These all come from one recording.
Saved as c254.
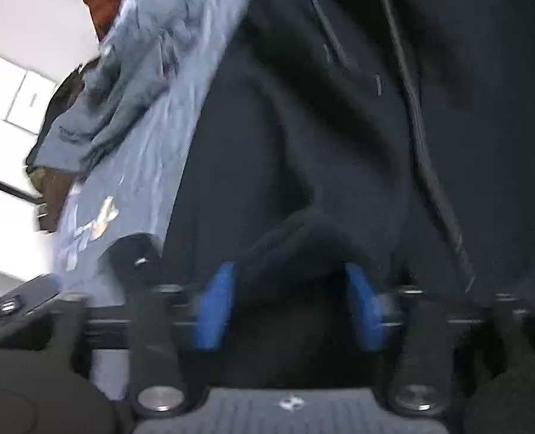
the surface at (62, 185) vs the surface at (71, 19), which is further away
surface at (71, 19)
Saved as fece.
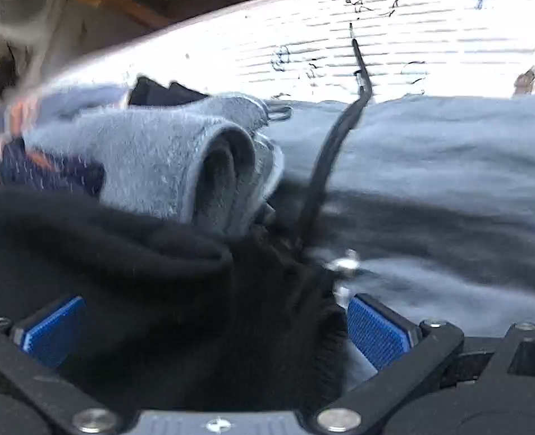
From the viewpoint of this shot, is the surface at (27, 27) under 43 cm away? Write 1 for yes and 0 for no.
0
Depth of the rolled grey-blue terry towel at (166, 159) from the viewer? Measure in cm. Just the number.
19.7
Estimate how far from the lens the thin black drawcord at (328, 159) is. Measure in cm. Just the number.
28.2
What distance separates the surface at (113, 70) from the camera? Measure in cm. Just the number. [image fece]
62.7
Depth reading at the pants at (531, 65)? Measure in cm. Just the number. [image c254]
17.0
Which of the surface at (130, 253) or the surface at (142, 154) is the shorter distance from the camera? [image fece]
surface at (130, 253)
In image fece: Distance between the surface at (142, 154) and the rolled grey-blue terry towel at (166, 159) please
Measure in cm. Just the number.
1.8
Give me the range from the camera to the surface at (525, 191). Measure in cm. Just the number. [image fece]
19.6
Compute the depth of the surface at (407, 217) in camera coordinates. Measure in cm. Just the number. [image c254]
19.5
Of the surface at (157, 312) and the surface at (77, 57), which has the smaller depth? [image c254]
surface at (157, 312)
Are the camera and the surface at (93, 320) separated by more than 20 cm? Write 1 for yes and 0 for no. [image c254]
0
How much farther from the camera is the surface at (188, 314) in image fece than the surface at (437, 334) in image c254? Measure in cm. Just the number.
7.2
